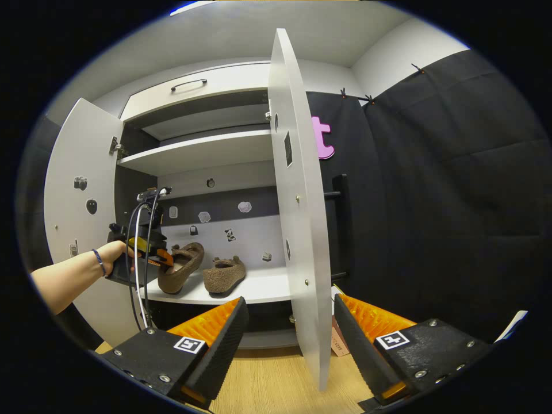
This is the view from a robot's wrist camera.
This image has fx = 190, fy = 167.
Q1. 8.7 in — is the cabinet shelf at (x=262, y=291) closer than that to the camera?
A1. no

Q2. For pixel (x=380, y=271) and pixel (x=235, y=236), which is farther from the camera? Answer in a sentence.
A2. I'd go with pixel (x=380, y=271).

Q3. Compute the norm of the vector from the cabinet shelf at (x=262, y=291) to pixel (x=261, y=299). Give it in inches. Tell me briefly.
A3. Approximately 1.9 in.

